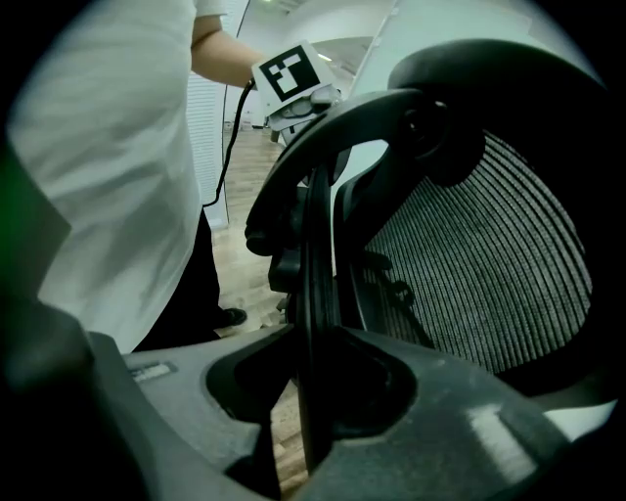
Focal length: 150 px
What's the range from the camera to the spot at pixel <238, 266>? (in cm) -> 125.8
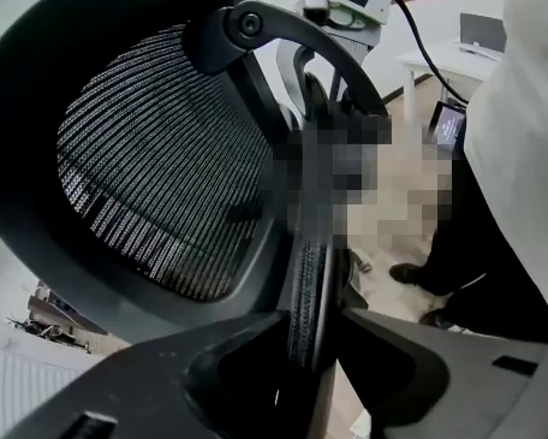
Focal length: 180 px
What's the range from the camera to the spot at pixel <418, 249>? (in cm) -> 92.6
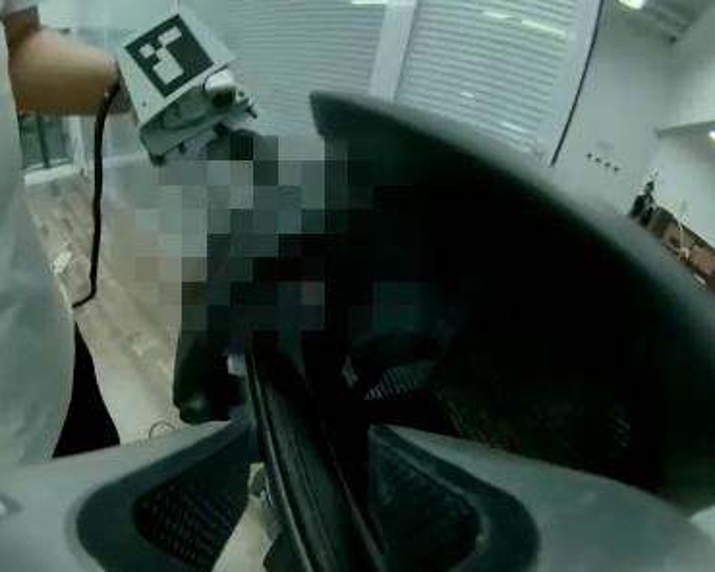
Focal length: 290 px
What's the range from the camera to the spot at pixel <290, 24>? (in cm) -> 88.2
